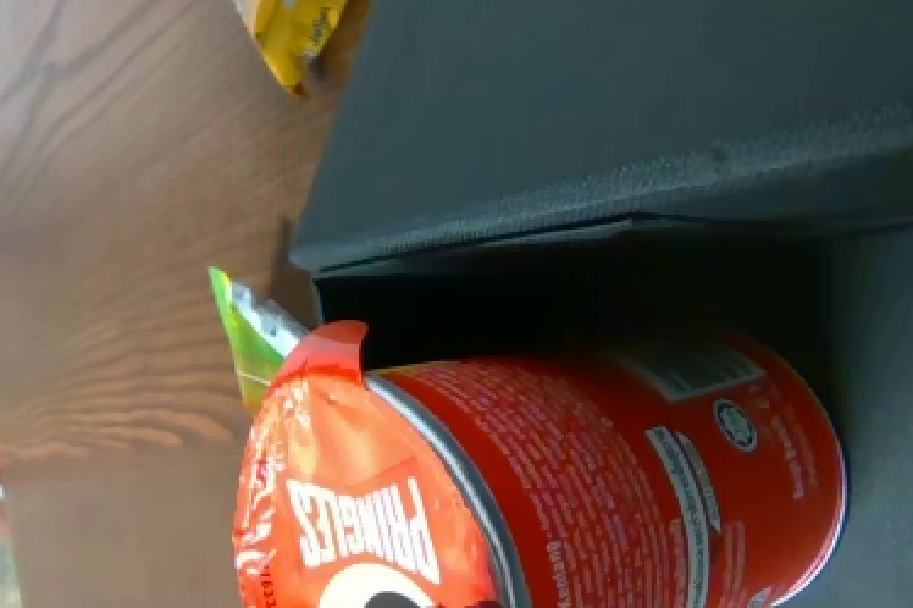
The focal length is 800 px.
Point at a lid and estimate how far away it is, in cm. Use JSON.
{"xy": [362, 548], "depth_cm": 11.8}
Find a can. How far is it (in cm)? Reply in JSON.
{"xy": [594, 487], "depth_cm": 11.3}
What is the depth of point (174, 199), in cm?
38.7
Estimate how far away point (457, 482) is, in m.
0.103
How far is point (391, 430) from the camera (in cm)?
11.0
